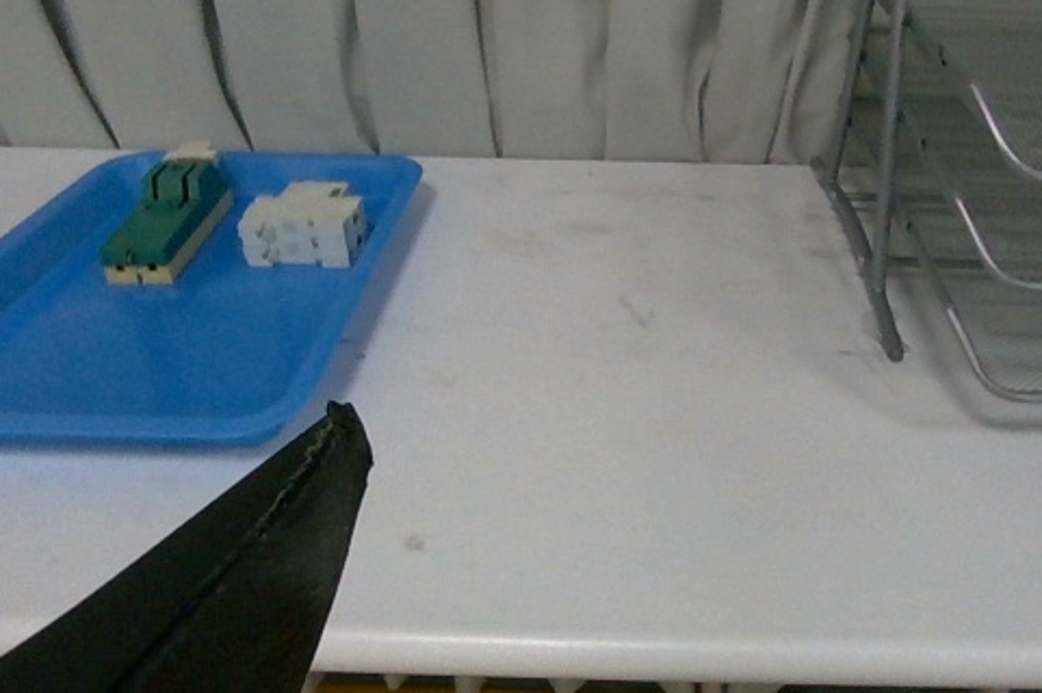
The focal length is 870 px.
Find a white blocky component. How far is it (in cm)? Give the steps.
Location: (304, 228)
Opposite edges: (239, 222), (364, 226)
Size in pixels = sqrt((364 - 239)^2 + (226 - 222)^2) = 125 px
True size: about 8.3 cm
Depth = focal length * true size / size in pixels = 870 * 8.3 / 125 = 57.8 cm
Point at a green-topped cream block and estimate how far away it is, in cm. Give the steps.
Location: (167, 219)
Opposite edges: (118, 282), (214, 159)
Size in pixels = sqrt((214 - 118)^2 + (282 - 159)^2) = 156 px
True size: about 11.3 cm
Depth = focal length * true size / size in pixels = 870 * 11.3 / 156 = 63.0 cm
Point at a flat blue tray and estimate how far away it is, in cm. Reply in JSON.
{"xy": [131, 302], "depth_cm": 57.3}
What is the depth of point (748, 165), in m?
0.76
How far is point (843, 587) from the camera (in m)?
0.39
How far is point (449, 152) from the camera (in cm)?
75.3
